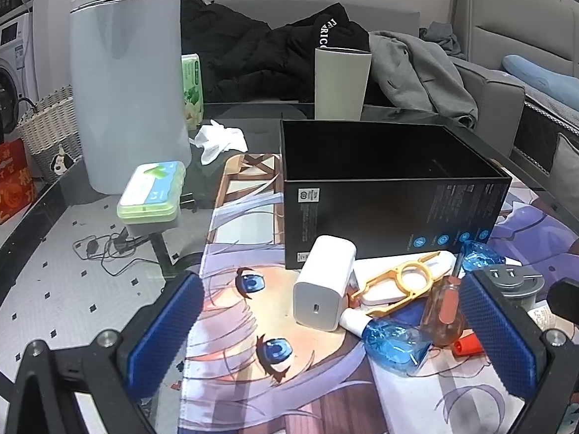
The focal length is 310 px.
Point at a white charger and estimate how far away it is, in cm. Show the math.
Location: (324, 283)
Edges: (298, 275), (346, 288)
Size in the image = √((346 - 298)² + (288 - 275)²) = 50 px
Actual size ≈ 2.7 cm
Depth = focal length × actual size / size in the image = 310 × 2.7 / 50 = 16.7 cm
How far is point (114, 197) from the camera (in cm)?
27.3
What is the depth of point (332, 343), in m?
0.164
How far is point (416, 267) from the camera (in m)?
0.210
